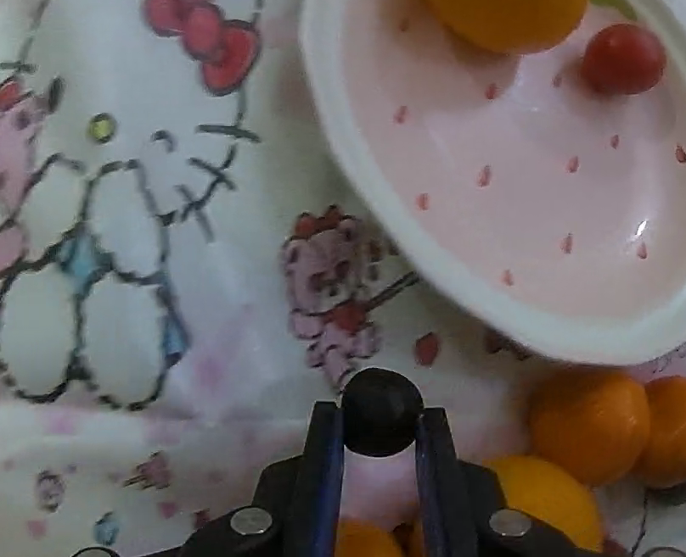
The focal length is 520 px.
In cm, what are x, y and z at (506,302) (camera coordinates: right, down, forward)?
(4.8, 0.7, 14.8)

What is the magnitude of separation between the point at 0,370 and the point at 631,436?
18.6 centimetres

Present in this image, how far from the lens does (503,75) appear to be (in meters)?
0.187

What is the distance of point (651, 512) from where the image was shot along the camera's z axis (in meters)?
0.178

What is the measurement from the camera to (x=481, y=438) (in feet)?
0.535

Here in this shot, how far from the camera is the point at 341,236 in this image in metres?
0.155

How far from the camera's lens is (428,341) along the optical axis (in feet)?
0.528

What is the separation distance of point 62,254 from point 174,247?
0.030 meters

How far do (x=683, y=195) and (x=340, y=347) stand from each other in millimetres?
167

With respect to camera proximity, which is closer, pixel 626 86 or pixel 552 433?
pixel 552 433

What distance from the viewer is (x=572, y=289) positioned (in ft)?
0.569

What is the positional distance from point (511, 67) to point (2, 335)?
0.197m

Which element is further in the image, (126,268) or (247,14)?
(247,14)

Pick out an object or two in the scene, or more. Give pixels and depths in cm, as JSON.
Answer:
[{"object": "small dark round fruit", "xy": [382, 422], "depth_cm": 11.6}, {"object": "red cherry tomato", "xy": [621, 59], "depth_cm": 18.3}, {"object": "soft pink Hello Kitty cloth", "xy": [102, 188], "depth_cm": 12.1}]

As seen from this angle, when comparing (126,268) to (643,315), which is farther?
(643,315)

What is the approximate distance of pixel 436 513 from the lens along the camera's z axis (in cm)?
8.1

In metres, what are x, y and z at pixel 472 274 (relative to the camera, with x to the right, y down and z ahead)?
(0.037, -0.001, 0.148)

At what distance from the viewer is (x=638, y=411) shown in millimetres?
146
